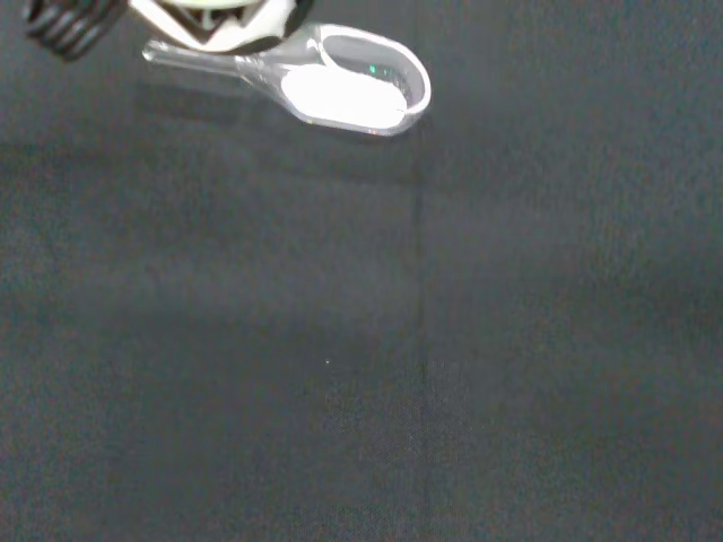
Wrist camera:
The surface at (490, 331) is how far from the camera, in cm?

23.7 cm

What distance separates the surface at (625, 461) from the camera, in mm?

225 mm

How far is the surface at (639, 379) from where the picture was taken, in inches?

9.4 in

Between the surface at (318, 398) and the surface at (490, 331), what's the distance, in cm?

6.5 cm

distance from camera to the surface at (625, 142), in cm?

28.8 cm

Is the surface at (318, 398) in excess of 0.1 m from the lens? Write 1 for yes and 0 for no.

1

